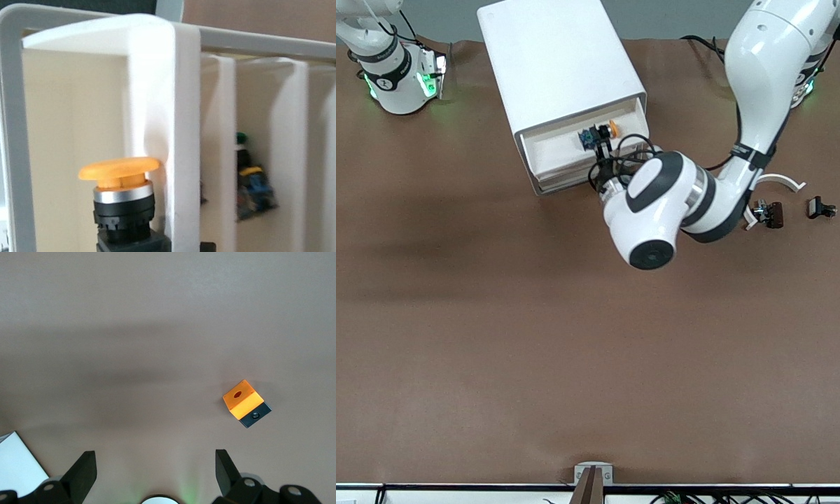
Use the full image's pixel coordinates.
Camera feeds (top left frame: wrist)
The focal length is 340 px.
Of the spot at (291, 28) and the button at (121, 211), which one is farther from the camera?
The spot at (291, 28), I'd say.

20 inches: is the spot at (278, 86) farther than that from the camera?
no

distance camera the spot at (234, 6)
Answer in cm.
50.1 centimetres or so.

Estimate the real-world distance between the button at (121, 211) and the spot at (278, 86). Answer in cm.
Looks like 18.1 centimetres.

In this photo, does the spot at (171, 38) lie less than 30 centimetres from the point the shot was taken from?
yes

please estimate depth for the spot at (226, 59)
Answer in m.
Close to 0.231 metres.

